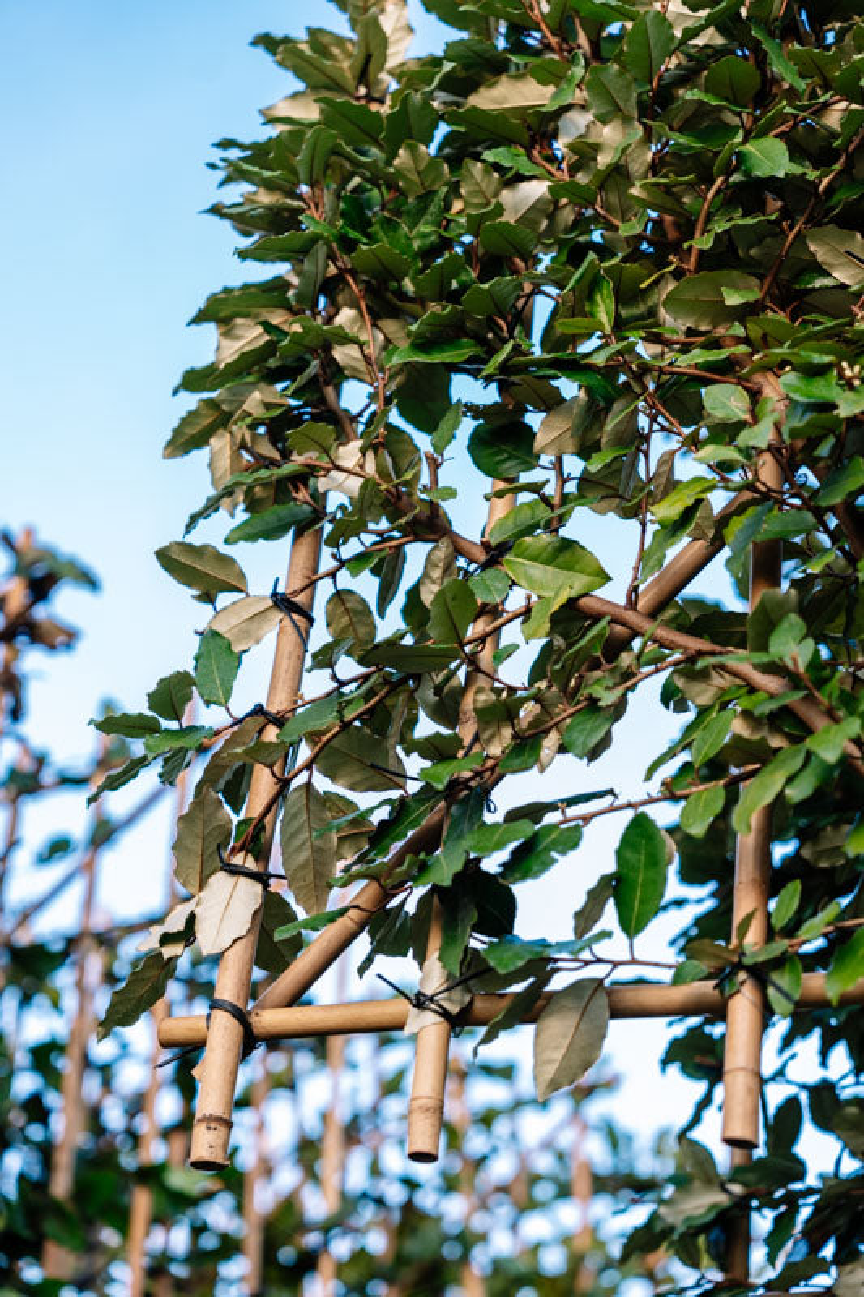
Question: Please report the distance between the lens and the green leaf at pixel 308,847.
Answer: 127 centimetres

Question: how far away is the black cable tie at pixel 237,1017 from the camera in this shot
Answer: 123 centimetres

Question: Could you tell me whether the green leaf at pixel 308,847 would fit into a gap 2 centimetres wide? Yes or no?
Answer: no

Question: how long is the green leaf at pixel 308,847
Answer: 8 centimetres

